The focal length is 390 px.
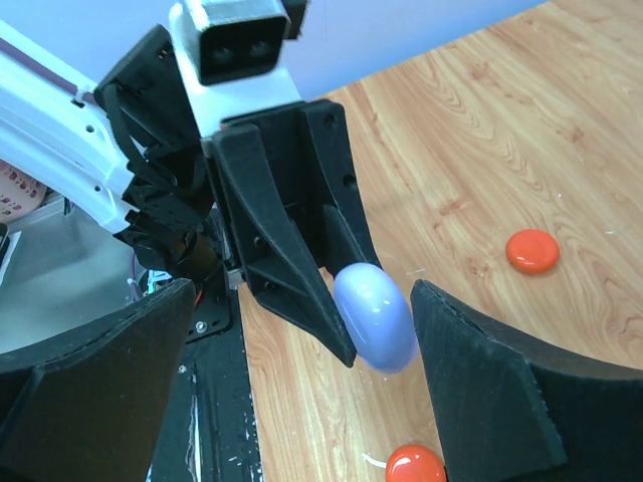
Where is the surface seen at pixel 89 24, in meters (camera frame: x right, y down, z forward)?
(-0.323, -0.302, 0.545)

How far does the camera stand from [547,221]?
0.428 metres

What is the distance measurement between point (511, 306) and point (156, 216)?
34.8 centimetres

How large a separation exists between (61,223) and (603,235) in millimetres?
801

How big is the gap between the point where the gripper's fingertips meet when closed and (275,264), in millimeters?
65

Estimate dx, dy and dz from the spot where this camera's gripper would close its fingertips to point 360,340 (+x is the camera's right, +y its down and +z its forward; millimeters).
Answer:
(24, 24, 16)

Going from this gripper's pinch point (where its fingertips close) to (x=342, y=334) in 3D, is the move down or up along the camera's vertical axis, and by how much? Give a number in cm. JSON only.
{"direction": "down", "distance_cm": 2.4}

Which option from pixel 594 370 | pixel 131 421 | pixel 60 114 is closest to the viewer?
pixel 594 370

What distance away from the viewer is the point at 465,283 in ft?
1.363

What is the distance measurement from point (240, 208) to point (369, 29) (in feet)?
1.856

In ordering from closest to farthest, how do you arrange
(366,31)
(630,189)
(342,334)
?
(342,334)
(630,189)
(366,31)

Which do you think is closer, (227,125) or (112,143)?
(227,125)

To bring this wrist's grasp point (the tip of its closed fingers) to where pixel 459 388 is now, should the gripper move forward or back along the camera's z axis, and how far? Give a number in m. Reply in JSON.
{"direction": "back", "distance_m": 0.047}

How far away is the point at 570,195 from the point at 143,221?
0.464m

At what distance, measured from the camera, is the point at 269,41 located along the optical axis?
0.179m

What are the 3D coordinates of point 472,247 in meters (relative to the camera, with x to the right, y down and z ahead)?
(0.172, 0.010, 0.436)

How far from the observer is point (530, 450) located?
0.228 feet

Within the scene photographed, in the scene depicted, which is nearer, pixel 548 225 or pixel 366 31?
pixel 548 225

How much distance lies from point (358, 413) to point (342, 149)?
0.275 m

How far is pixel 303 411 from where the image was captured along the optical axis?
15.31 inches

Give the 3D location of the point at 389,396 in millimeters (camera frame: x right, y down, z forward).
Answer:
(68, 152, 374)

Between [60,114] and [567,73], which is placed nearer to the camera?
[60,114]

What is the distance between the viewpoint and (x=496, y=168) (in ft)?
1.598

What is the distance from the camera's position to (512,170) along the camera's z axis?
0.478 m

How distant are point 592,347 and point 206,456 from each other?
381mm

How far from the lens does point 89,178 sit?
14.09 inches

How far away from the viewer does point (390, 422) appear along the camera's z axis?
0.361 metres
